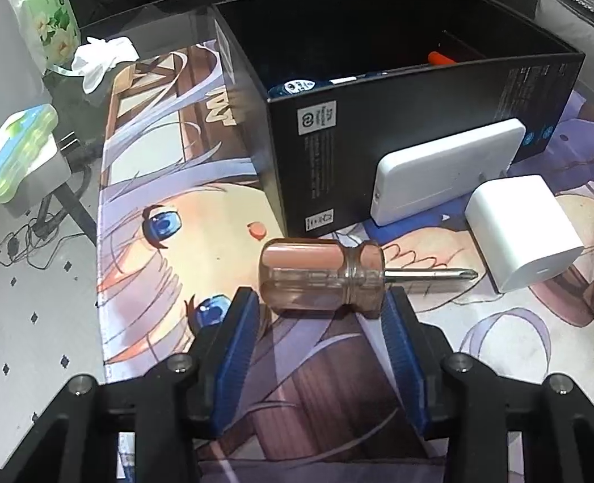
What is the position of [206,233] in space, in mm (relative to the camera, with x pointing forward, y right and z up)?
(160, -43, 3)

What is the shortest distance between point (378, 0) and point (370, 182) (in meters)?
0.139

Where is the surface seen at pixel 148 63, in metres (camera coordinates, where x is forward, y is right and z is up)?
(0.275, -0.143, 0.162)

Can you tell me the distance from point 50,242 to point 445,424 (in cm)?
92.7

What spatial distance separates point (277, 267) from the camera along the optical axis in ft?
0.396

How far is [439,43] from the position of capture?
0.221 m

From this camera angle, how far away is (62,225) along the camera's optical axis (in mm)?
749

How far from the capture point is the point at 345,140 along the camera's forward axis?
0.373 ft

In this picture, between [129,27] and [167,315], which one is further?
[129,27]

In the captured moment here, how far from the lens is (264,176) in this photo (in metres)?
0.149

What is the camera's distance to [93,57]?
0.266 m

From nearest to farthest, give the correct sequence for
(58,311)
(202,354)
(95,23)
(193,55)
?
(202,354)
(193,55)
(95,23)
(58,311)

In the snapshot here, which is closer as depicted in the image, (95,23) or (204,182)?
(204,182)

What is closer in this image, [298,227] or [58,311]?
[298,227]

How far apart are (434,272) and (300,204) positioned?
0.060m

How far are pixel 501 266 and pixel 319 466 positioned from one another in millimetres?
100

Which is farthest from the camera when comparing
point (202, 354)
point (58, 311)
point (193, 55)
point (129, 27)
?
point (58, 311)

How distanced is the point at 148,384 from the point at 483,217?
13.3cm

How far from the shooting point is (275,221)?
6.38 inches

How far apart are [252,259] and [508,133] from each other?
0.132m

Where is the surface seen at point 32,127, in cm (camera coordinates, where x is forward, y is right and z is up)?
(17.3, -17.8, 6.9)

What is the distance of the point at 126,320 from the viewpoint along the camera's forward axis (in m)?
0.136

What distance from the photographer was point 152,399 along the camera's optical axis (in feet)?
0.218
